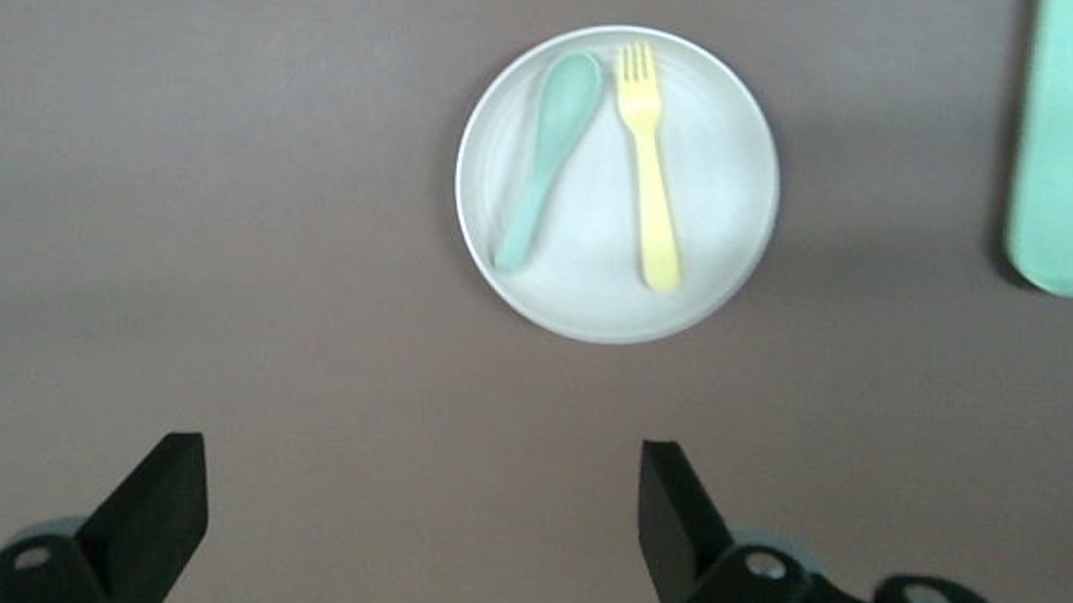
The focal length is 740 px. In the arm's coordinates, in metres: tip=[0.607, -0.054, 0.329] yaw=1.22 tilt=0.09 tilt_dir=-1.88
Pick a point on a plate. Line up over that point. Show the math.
Plate: pixel (617, 185)
Where the gripper would land: (500, 252)
Offset right in the image ≈ 0.076 m
Offset up in the image ≈ 0.042 m
Image right, in the arm's axes = (cos(yaw), sin(yaw)) = (cos(1.22), sin(1.22)) = (0.344, 0.939)
Image up, in the arm's axes = (-sin(yaw), cos(yaw)) = (-0.939, 0.344)
Move = offset right * image right + offset up * image up = 0.076 * (0.344, 0.939) + 0.042 * (-0.939, 0.344) = (-0.013, 0.086) m
Target = tip + move = (0.607, -0.054) + (-0.013, 0.086) = (0.594, 0.032) m
Length of the move = sqrt((-0.013)^2 + 0.086^2) = 0.087 m
Lined up before moving (within 0.02 m)? 0.087 >= 0.02, so no
